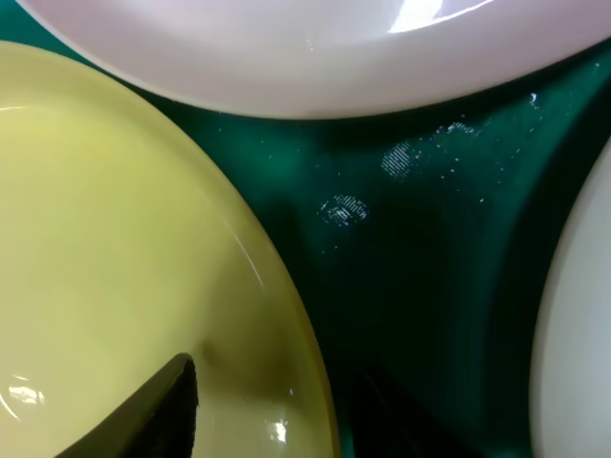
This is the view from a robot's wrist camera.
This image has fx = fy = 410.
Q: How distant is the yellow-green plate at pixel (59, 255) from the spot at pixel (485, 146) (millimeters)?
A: Roughly 112 millimeters in a straight line.
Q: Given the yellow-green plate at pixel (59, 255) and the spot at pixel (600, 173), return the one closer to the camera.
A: The spot at pixel (600, 173) is nearer the lens.
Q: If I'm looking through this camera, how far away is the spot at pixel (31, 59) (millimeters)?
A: It's about 103 millimeters away.
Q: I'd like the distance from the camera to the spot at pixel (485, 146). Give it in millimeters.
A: Estimated at 89 millimeters.
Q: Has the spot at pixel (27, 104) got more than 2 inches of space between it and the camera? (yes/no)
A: yes
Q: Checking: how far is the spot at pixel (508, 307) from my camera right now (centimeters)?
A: That's 9.0 centimeters.
